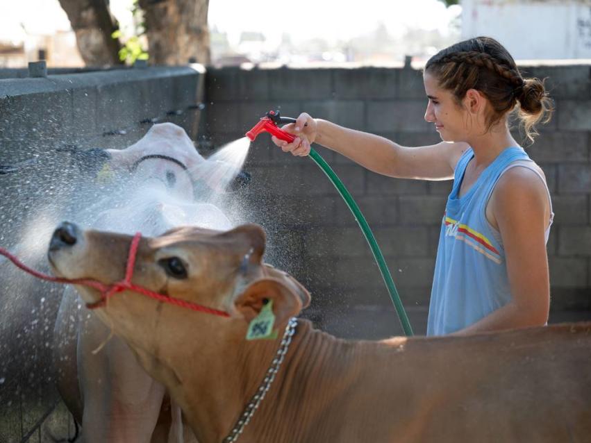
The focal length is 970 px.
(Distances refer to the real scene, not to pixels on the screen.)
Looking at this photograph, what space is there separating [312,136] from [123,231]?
33.5 inches

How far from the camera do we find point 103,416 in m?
3.10

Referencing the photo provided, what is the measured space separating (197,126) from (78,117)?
269 centimetres

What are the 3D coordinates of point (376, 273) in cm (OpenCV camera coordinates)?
(63, 40, 751)

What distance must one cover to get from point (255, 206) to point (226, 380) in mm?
2866

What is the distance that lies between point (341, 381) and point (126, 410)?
83 cm

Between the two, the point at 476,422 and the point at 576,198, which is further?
the point at 576,198

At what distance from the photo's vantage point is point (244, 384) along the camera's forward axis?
2.62 m

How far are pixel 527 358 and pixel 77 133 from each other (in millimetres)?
2561

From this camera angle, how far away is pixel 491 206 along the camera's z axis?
2896 millimetres

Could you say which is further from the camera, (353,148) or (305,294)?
(353,148)

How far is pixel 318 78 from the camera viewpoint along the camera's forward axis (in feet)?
25.0

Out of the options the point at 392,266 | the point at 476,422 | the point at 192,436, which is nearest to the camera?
the point at 476,422

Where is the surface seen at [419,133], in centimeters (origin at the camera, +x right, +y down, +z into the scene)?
(96, -68, 754)

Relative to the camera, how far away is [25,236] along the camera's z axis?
3.77 metres

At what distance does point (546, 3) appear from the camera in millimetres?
15102

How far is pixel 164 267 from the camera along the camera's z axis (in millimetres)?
2410

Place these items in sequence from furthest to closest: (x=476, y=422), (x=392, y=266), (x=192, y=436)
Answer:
(x=392, y=266) → (x=192, y=436) → (x=476, y=422)

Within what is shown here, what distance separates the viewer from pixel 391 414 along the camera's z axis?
8.24 feet

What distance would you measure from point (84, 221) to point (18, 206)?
274mm

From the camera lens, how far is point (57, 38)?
33.3m

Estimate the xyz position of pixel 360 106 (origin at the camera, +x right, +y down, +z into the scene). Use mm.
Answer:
(507, -902, 7592)
